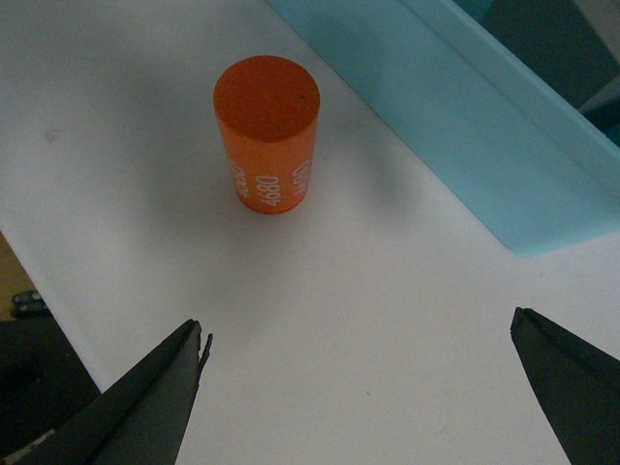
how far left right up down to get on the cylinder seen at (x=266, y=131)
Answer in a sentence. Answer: Slide 2.7 centimeters left and 2.7 centimeters up.
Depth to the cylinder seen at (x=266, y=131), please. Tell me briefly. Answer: Looks like 16.4 centimeters.
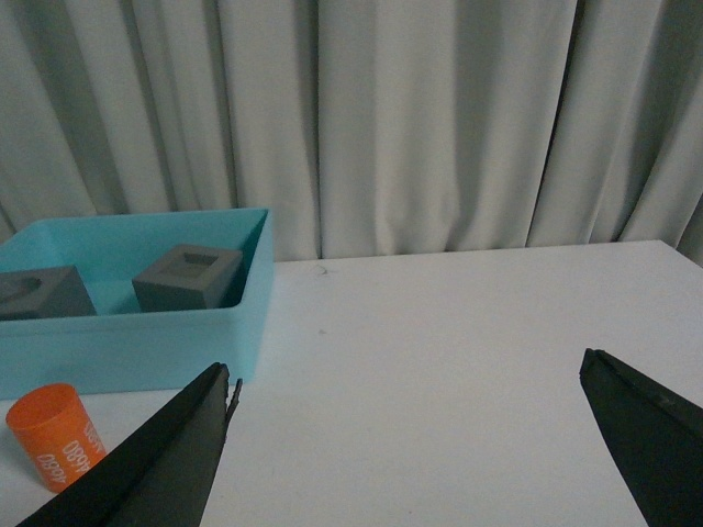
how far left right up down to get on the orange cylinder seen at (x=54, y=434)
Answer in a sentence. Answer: Slide 23.6 centimeters left and 20.6 centimeters down.
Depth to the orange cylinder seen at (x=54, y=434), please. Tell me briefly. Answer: Looks like 33.1 centimeters.
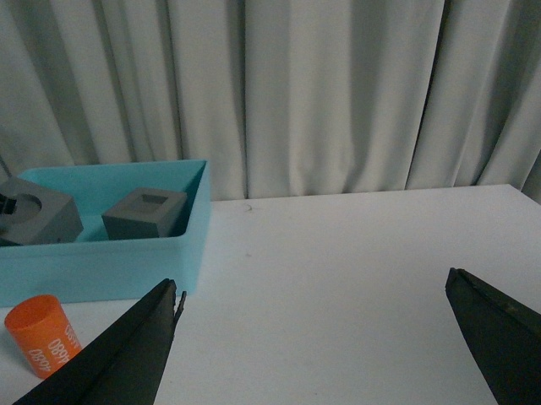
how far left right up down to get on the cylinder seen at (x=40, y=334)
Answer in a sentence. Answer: Slide 23.6 centimeters left and 20.6 centimeters down.
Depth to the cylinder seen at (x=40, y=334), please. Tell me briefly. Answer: Looks like 33.0 centimeters.
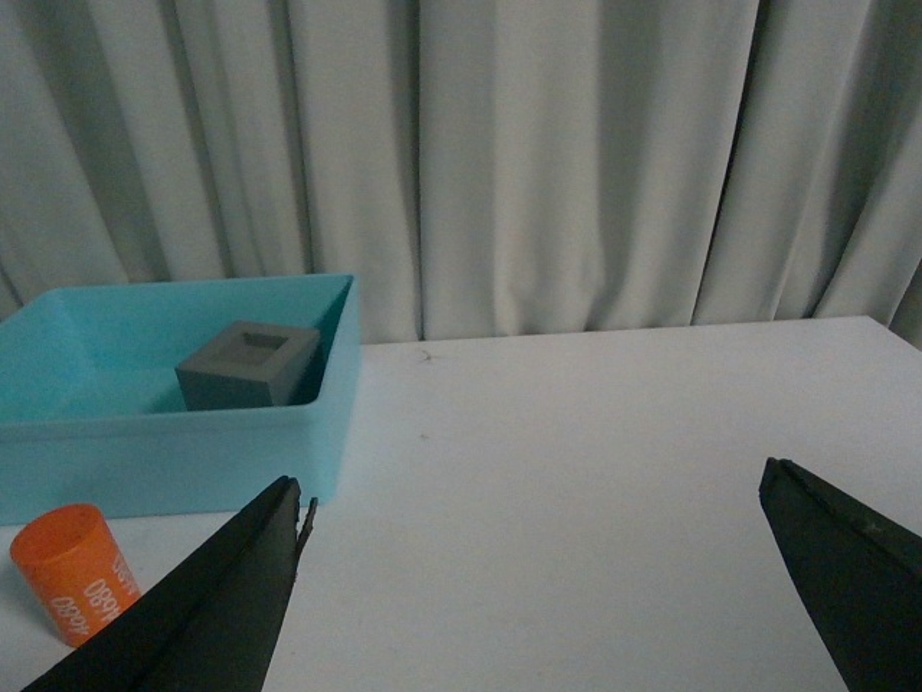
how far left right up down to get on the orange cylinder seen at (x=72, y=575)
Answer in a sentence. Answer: Slide 23.6 centimeters left and 21.0 centimeters down.
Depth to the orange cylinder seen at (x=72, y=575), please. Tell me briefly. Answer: Looks like 33.3 centimeters.
